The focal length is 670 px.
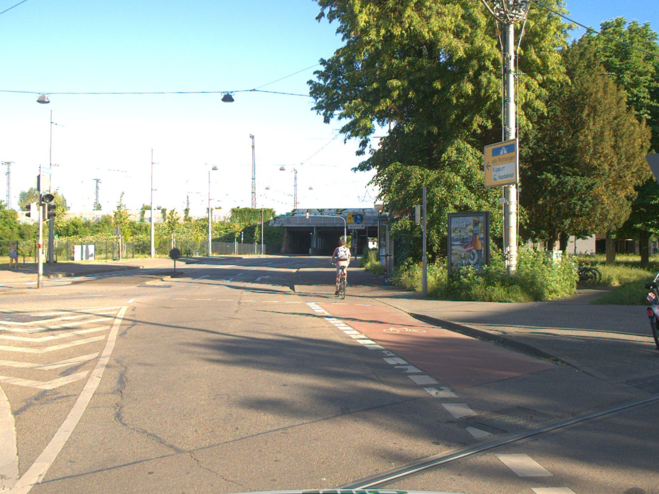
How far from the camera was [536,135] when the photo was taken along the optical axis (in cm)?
2661

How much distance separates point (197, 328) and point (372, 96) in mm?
15395

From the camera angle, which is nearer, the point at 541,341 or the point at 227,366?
the point at 227,366

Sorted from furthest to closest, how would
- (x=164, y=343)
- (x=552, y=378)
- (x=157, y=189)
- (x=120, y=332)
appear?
(x=157, y=189) → (x=120, y=332) → (x=164, y=343) → (x=552, y=378)

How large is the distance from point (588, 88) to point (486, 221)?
6477mm

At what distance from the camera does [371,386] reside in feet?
23.9

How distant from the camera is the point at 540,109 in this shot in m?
26.0

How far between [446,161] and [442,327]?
12.9 metres

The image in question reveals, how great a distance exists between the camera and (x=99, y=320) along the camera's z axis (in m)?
12.9

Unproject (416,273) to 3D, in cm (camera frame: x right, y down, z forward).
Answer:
(335, 96, 2567)

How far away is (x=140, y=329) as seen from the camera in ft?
39.3

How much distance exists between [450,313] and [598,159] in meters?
12.9

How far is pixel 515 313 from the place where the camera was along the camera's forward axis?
15.6 metres

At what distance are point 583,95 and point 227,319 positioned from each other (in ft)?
61.3

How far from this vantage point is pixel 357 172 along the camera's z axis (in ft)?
94.7

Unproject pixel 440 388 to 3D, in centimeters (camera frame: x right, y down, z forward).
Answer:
(119, 146, 718)

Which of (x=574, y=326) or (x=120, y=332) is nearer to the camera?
(x=120, y=332)

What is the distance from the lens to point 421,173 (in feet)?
84.3

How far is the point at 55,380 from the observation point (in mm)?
7607

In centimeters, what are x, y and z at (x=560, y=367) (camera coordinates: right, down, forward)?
(297, 148, 860)

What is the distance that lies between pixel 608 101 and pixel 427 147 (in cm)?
715

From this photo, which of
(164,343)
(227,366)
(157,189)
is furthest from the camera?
(157,189)

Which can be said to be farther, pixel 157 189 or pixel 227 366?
pixel 157 189
